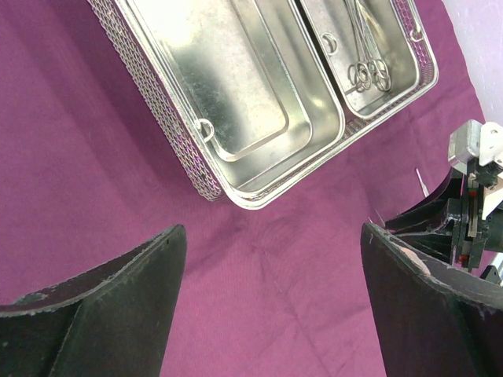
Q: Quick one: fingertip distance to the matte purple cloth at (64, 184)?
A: The gap is 186 millimetres.
